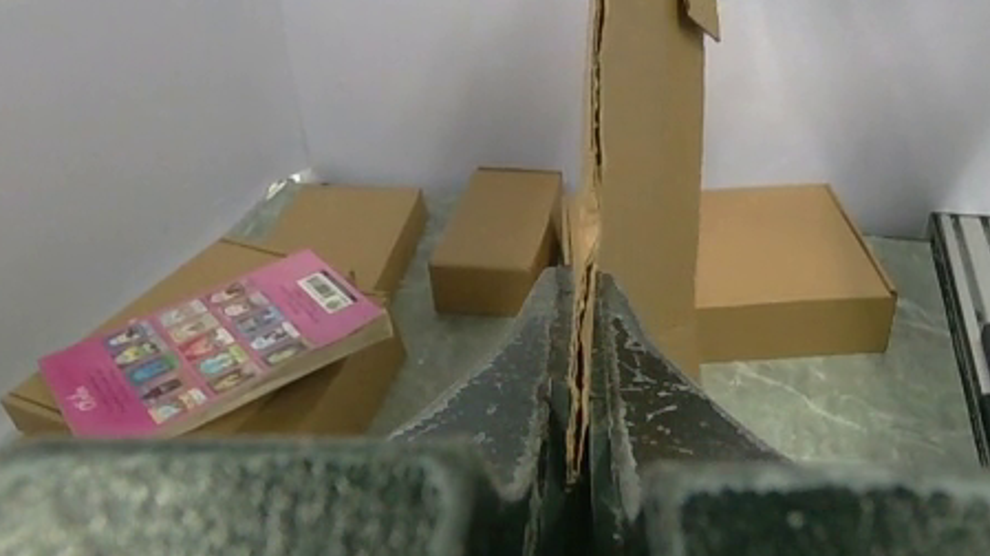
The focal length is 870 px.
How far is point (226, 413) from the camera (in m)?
0.534
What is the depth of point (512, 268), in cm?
73.7
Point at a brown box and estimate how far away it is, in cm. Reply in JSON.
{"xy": [497, 246], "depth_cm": 76.7}
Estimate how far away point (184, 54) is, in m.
0.808
